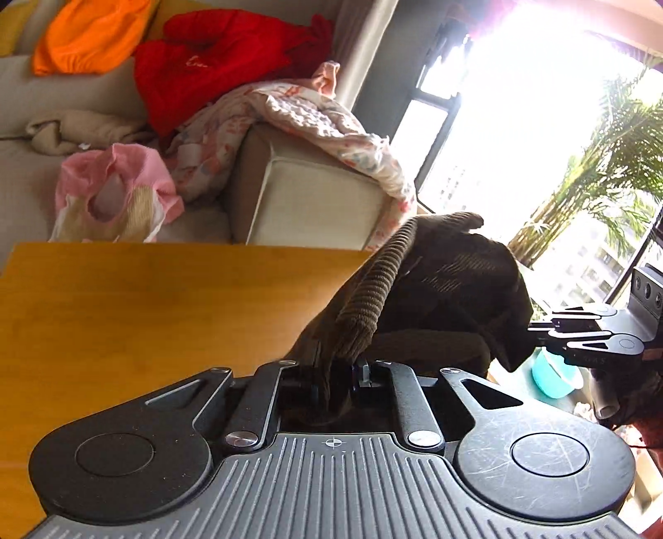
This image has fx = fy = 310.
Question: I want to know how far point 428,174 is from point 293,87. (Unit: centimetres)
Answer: 238.2 centimetres

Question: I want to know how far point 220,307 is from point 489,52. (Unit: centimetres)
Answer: 264.8 centimetres

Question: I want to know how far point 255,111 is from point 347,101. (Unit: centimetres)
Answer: 35.7 centimetres

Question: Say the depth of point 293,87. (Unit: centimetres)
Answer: 60.9 centimetres

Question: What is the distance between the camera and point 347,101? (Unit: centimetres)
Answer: 76.4 centimetres

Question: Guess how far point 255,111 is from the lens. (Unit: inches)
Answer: 20.3 inches

